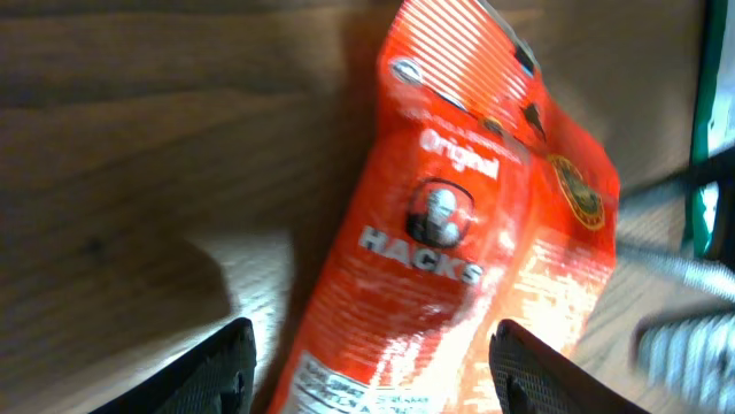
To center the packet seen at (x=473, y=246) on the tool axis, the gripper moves 1 in to the right and 1 in up.
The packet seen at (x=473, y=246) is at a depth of 4 in.
